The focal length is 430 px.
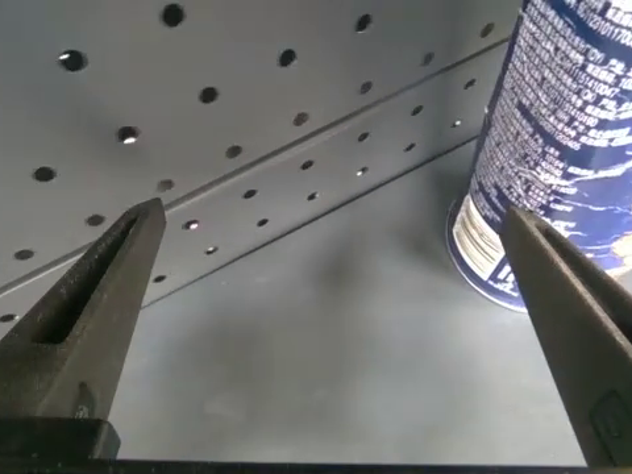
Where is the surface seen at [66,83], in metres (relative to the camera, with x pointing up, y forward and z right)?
(0.036, 0.099, -0.059)

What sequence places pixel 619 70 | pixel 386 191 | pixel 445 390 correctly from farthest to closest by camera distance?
pixel 386 191 → pixel 445 390 → pixel 619 70

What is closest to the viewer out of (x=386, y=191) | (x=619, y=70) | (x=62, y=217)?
(x=619, y=70)

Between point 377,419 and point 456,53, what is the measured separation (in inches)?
5.48

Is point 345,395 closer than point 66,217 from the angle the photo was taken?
No

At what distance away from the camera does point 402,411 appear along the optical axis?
16.4 centimetres

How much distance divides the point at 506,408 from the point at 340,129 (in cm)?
12.1

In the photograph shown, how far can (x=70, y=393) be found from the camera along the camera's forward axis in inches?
2.91

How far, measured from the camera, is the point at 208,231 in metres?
0.172

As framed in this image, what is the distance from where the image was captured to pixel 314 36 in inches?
4.88

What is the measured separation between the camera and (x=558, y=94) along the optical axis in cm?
9.2

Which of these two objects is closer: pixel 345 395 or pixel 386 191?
pixel 345 395

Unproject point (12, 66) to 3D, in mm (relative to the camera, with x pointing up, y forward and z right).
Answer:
(37, 90, -66)

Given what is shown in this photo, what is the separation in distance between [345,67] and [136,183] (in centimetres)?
7.6

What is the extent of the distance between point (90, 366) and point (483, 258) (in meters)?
0.135

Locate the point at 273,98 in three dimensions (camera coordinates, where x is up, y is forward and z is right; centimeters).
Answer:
(4.3, 13.5, -1.3)

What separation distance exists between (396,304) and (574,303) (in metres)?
0.092

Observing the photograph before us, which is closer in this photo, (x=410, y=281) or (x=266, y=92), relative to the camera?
(x=266, y=92)

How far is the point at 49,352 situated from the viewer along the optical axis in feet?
0.243

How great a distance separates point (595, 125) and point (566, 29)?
2.1 cm

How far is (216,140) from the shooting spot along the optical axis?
13.7 centimetres

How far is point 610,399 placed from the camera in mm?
84

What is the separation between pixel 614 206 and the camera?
110 mm
